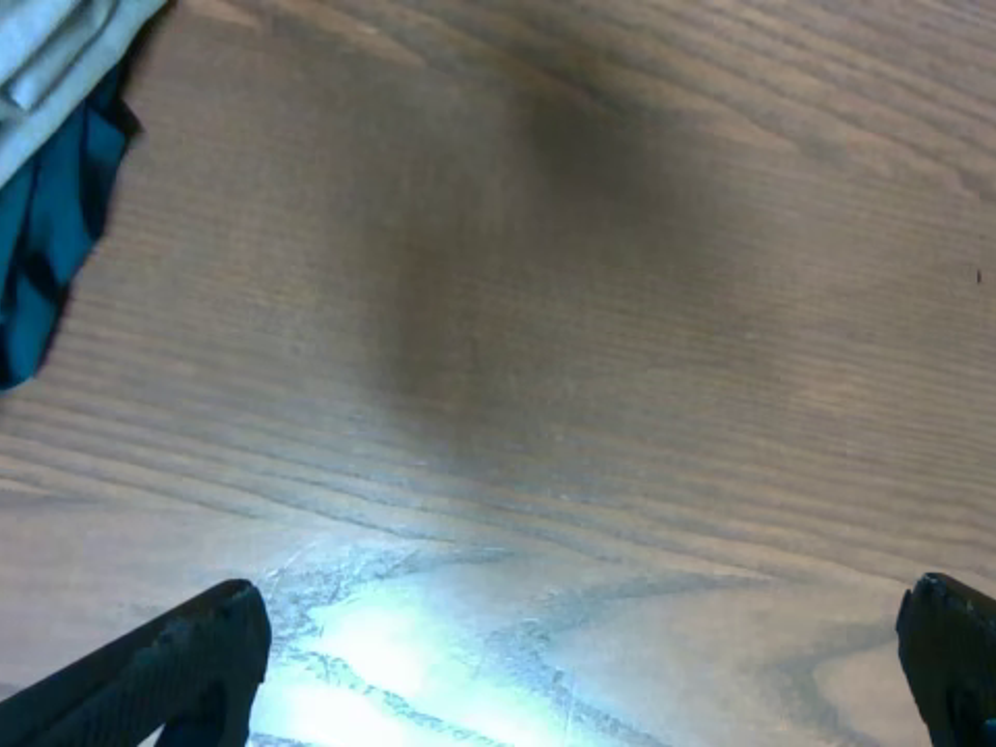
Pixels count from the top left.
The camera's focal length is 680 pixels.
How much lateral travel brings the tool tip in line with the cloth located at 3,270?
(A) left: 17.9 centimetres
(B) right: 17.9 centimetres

(A) left: 17.9 centimetres

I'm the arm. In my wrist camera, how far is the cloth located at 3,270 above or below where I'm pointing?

Up: 1.1 centimetres.

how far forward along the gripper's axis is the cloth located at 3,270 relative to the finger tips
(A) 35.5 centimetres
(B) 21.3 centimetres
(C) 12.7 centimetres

(C) 12.7 centimetres

